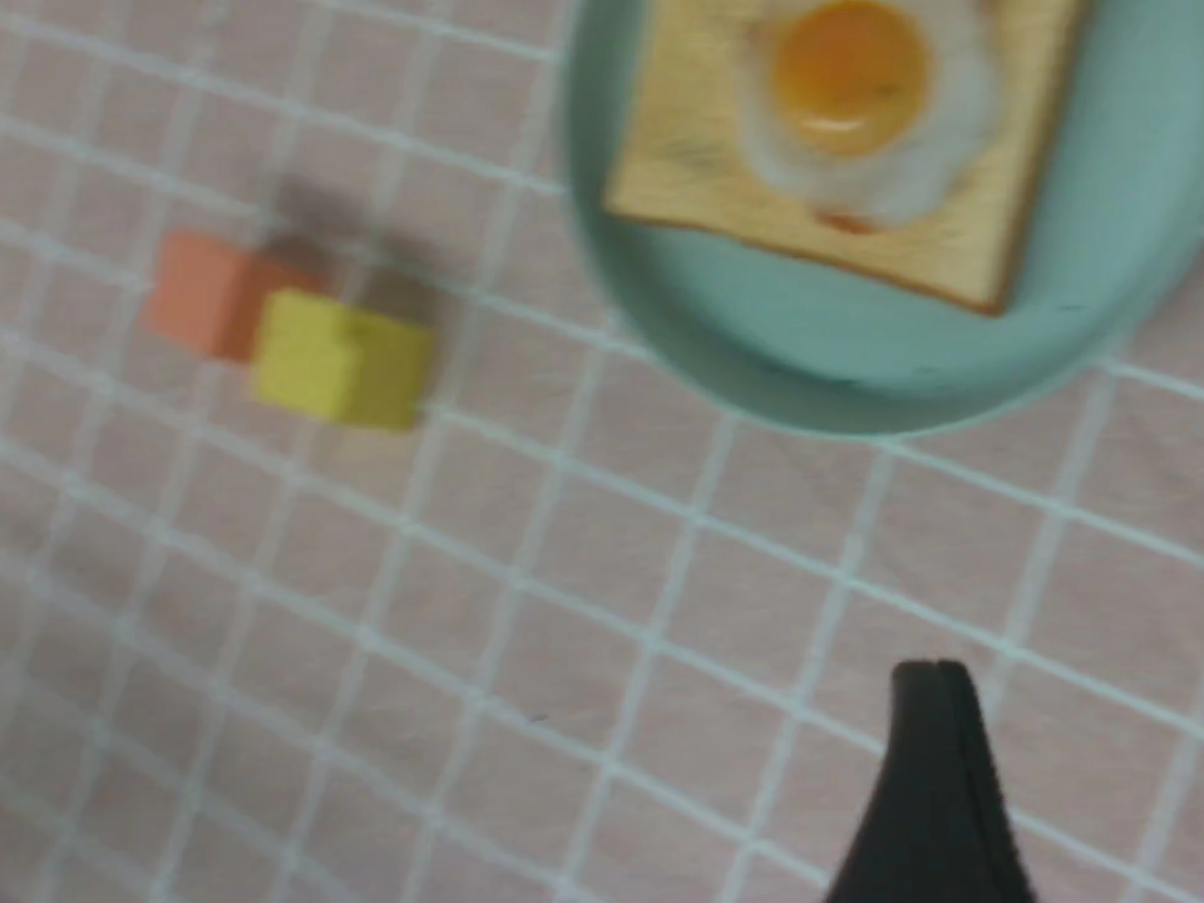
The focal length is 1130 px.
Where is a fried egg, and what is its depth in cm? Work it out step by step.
Position in the image: (871, 79)
Edges: (740, 115), (997, 115)
Size in pixels = 997 - 740 = 257 px
Real size ~ 6.6 cm
Depth = focal length * real size / size in pixels = 1130 * 6.6 / 257 = 29.0 cm
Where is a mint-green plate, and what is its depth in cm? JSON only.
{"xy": [820, 349], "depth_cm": 32.2}
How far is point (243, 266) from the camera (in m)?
0.358
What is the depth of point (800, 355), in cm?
32.4
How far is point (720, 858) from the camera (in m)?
0.325
